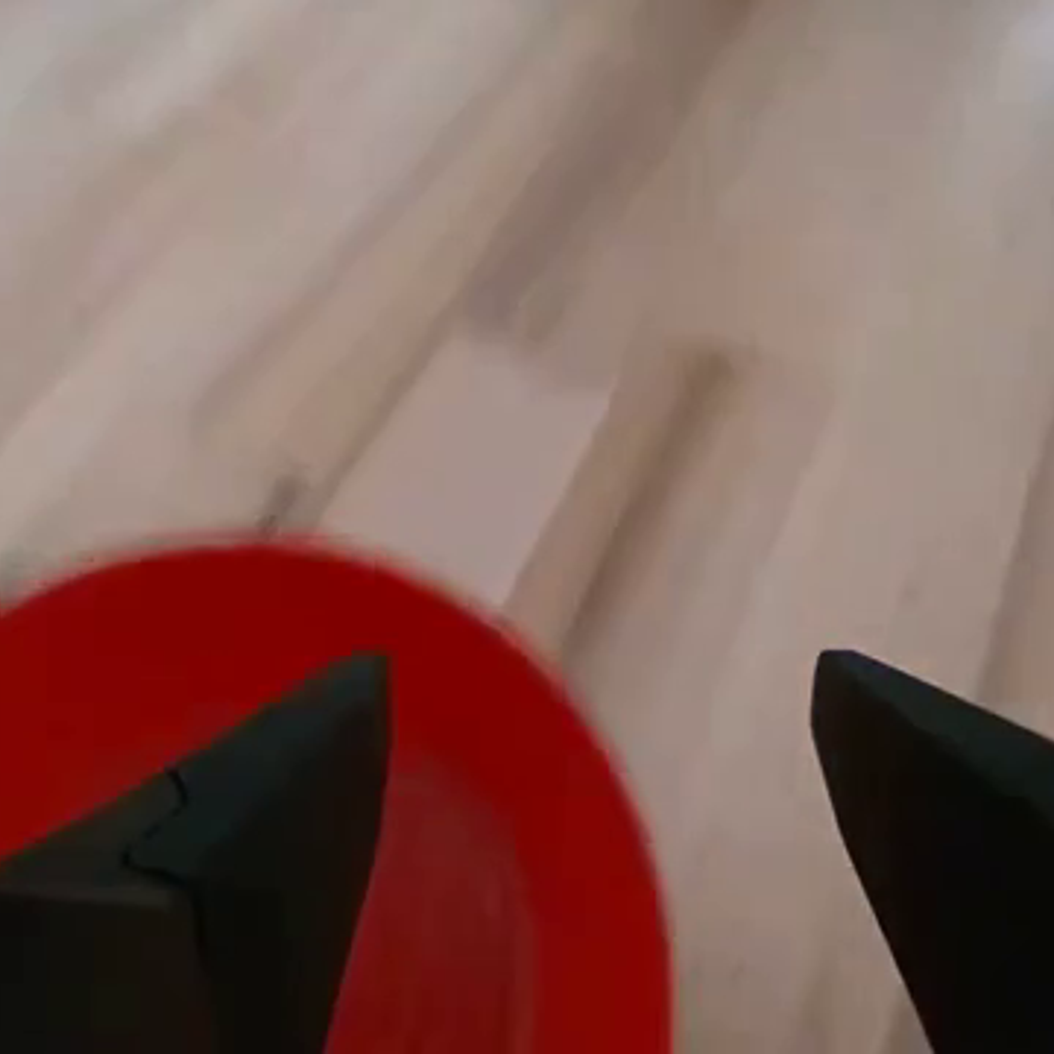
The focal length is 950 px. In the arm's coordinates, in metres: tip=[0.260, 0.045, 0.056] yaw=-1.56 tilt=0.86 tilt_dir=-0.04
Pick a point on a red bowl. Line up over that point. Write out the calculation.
Red bowl: pixel (461, 955)
Spot straight below the gripper: (558, 824)
Error right in the picture ≈ -0.016 m
Error up in the picture ≈ -0.021 m
Picture right, in the arm's axes = (cos(yaw), sin(yaw)) = (cos(-1.56), sin(-1.56)) = (0.011, -1.000)
Picture up, in the arm's axes = (-sin(yaw), cos(yaw)) = (1.000, 0.011)
Move = error right × picture right + error up × picture up = -0.016 × (0.011, -1.000) + (-0.021) × (1.000, 0.011) = (-0.021, 0.016) m
Goal = tip + move = (0.260, 0.045) + (-0.021, 0.016) = (0.239, 0.061) m
Distance to move = √((-0.021)² + 0.016²) = 0.026 m
Already lined up (within 0.02 m)? 0.026 ≥ 0.02, so no
